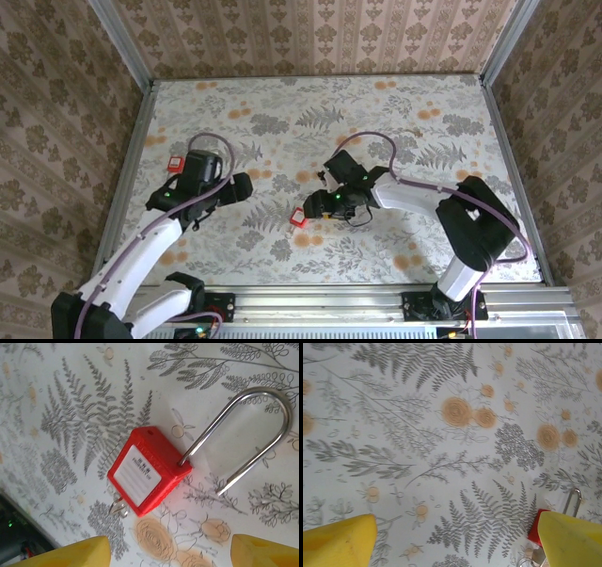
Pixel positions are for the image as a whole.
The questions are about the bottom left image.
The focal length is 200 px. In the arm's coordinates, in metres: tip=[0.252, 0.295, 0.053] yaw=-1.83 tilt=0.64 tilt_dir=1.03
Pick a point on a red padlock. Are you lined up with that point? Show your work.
Red padlock: pixel (147, 478)
Where the gripper would land, going straight down: (208, 510)
Gap right in the image ≈ -0.029 m
Gap up in the image ≈ 0.021 m
Image right, in the arm's axes = (cos(yaw), sin(yaw)) = (cos(-1.83), sin(-1.83)) = (-0.256, -0.967)
Image up, in the arm's axes = (-sin(yaw), cos(yaw)) = (0.967, -0.256)
Move = gap right × image right + gap up × image up = -0.029 × (-0.256, -0.967) + 0.021 × (0.967, -0.256) = (0.028, 0.023) m
Target = tip + move = (0.252, 0.295) + (0.028, 0.023) = (0.280, 0.318) m
Distance to move = √(0.028² + 0.023²) = 0.036 m
Lined up (within 0.02 m)? 0.036 ≥ 0.02, so no
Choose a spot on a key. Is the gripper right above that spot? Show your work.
Key: pixel (118, 508)
Where the gripper would land, going straight down: (208, 510)
Gap right in the image ≈ -0.083 m
Gap up in the image ≈ -0.022 m
Image right, in the arm's axes = (cos(yaw), sin(yaw)) = (cos(-1.83), sin(-1.83)) = (-0.256, -0.967)
Image up, in the arm's axes = (-sin(yaw), cos(yaw)) = (0.967, -0.256)
Move = gap right × image right + gap up × image up = -0.083 × (-0.256, -0.967) + (-0.022) × (0.967, -0.256) = (0.000, 0.086) m
Target = tip + move = (0.252, 0.295) + (0.000, 0.086) = (0.252, 0.381) m
Distance to move = √(0.000² + 0.086²) = 0.086 m
Lined up (within 0.02 m)? 0.086 ≥ 0.02, so no
